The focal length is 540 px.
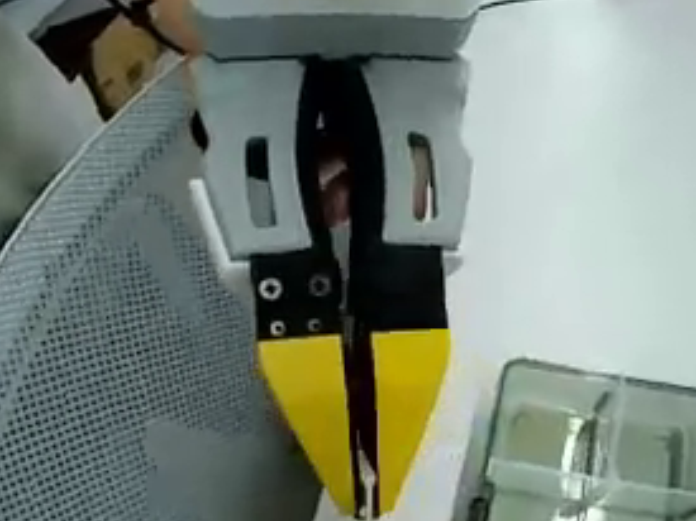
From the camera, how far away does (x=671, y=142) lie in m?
0.37

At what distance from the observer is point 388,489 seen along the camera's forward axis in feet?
0.40

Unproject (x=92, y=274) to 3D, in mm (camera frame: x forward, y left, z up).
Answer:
(225, 117, -4)

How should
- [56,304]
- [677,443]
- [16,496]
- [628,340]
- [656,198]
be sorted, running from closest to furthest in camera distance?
[16,496]
[56,304]
[677,443]
[628,340]
[656,198]

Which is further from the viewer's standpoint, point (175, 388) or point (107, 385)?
point (175, 388)

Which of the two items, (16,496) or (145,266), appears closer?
(16,496)

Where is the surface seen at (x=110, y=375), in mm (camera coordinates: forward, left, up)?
(227, 111, -52)

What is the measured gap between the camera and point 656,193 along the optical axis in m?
0.34

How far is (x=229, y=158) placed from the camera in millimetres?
138

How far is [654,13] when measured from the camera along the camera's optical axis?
1.611 feet

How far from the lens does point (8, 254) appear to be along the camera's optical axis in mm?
196

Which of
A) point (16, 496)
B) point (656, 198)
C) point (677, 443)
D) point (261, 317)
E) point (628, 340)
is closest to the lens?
point (261, 317)

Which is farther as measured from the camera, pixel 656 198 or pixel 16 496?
pixel 656 198

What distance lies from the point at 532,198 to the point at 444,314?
256 millimetres

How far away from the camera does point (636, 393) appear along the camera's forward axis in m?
0.23

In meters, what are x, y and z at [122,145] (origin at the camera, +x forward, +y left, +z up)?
(0.234, 0.106, 0.057)

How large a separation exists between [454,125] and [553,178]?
24.8 cm

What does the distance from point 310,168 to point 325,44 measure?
1.39 inches

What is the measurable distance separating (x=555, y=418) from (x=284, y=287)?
0.20 m

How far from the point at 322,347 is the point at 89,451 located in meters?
0.16

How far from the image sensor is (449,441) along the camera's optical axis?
0.27 meters

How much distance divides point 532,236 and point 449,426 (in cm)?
14.1

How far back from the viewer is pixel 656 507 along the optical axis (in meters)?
0.21
